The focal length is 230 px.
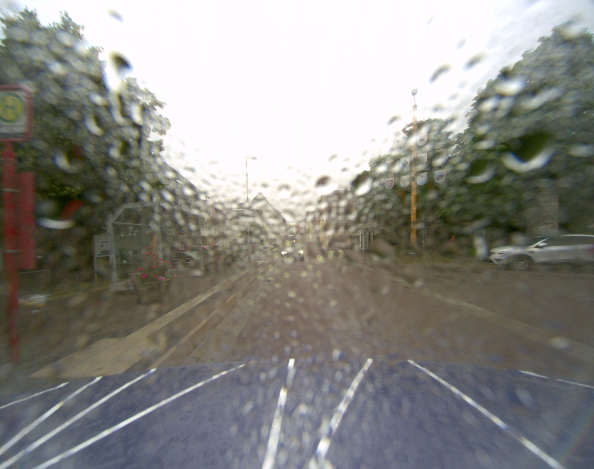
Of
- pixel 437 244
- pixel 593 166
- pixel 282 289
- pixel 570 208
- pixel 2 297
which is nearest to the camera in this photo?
pixel 2 297

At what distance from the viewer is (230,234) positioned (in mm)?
39586

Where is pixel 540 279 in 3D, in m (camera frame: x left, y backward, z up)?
(-9.17, -8.84, -1.70)

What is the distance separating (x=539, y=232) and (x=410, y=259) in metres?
7.45

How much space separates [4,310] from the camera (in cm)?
238

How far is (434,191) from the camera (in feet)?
91.5

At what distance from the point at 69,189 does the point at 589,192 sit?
1033 inches

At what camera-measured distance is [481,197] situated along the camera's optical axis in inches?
586

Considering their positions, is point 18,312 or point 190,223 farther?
point 190,223

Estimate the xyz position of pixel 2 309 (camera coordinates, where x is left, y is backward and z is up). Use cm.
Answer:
(311, -235, -79)

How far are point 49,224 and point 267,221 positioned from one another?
33431 millimetres

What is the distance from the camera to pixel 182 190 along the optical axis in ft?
81.4

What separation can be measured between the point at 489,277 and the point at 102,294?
1420 centimetres

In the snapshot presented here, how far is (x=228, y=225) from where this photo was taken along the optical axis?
130ft

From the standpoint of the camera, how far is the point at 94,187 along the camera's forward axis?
8.19 m

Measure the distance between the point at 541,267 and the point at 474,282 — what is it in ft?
15.2

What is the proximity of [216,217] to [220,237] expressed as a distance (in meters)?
4.23

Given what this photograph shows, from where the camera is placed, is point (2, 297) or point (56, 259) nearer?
point (2, 297)

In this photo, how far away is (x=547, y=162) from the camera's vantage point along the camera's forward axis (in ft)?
52.4

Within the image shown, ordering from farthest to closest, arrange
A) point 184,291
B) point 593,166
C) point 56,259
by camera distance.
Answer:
point 593,166, point 56,259, point 184,291

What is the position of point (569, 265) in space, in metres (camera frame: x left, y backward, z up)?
(-11.21, -9.69, -1.29)

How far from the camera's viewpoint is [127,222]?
9.15 metres
